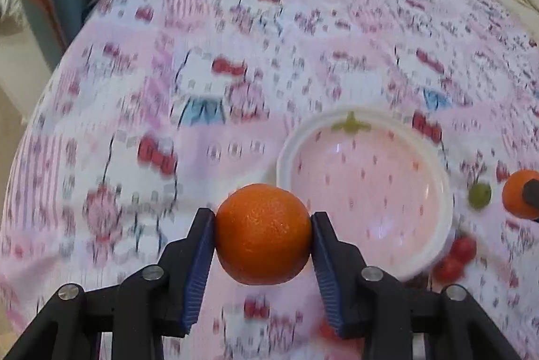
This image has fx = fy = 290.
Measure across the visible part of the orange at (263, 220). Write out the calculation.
Actual size ~ 4.1 cm
Opposite edges: (263, 183), (263, 285)
Size in pixels = 285 - 183 = 102 px
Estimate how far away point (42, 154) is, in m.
0.247
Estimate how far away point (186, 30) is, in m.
0.393
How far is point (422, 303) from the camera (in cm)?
6.5
